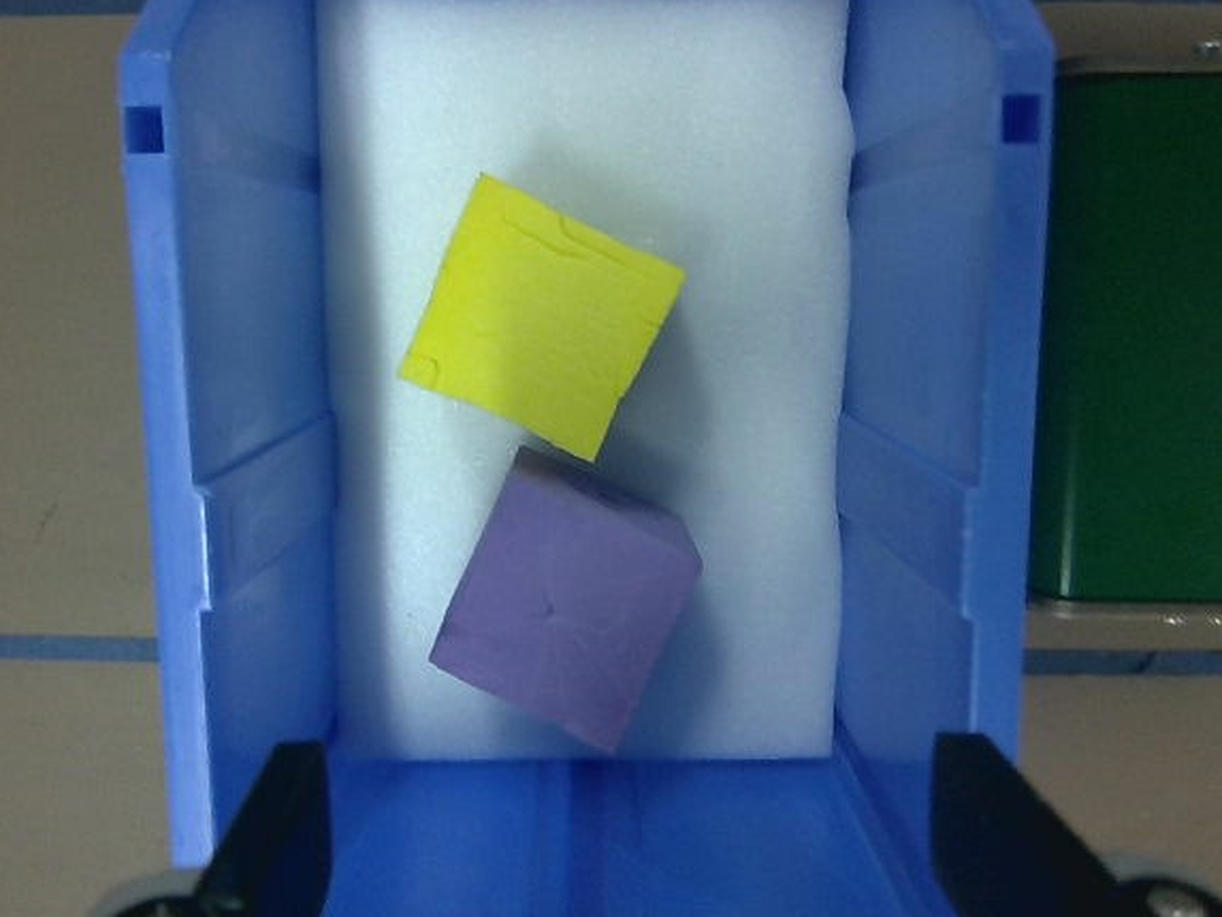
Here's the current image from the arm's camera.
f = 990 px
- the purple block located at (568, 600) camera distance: 10.8 inches.
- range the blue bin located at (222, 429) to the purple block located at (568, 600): 4.1 inches.
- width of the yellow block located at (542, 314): 2.4 inches.
